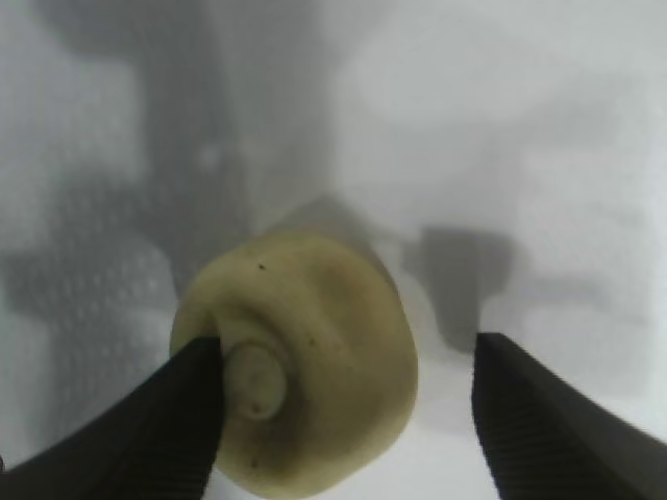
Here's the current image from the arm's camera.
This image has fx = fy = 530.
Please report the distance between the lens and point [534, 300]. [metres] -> 0.139
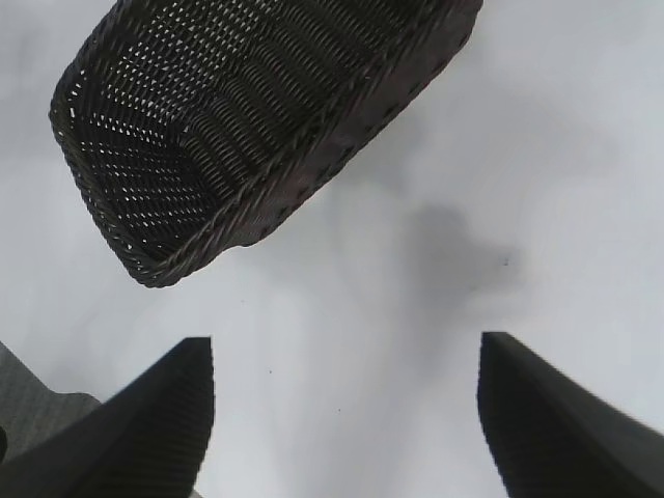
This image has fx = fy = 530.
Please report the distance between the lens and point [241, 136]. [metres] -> 0.397
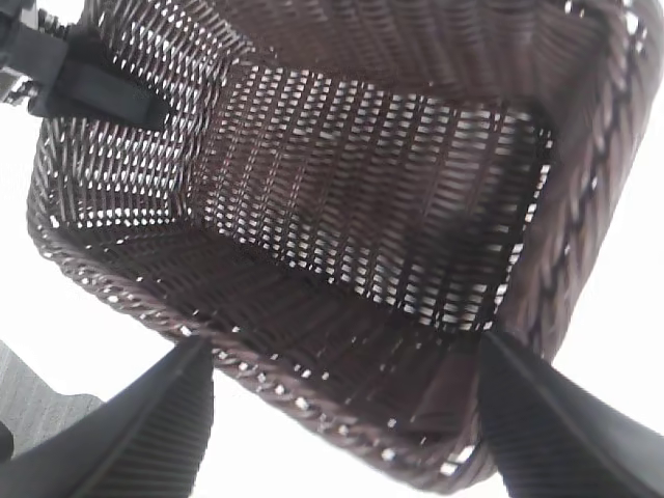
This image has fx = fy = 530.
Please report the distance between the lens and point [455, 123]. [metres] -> 0.314
